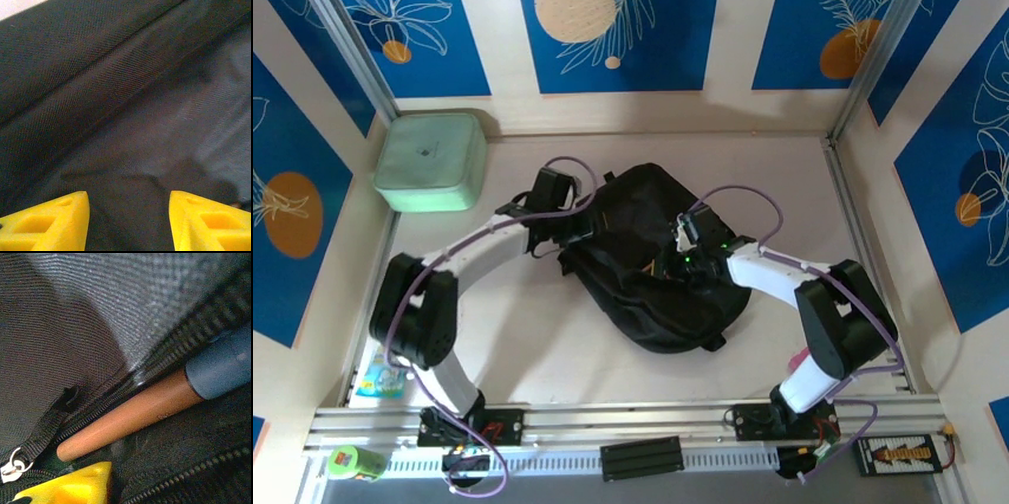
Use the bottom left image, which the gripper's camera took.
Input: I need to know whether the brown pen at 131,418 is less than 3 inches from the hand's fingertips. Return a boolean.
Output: true
